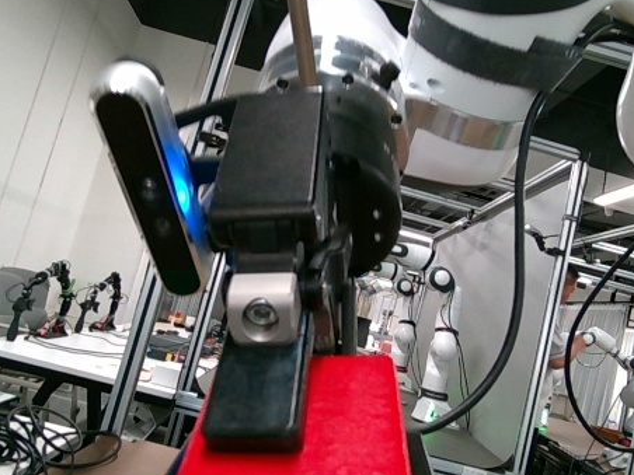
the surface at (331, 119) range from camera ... 22.9 centimeters
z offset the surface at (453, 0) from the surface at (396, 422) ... 16.7 centimeters
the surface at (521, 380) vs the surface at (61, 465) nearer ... The surface at (61, 465)
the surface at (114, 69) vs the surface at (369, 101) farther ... The surface at (369, 101)
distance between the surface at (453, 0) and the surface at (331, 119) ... 12.1 centimeters
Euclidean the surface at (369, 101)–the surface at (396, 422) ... 15.8 centimeters
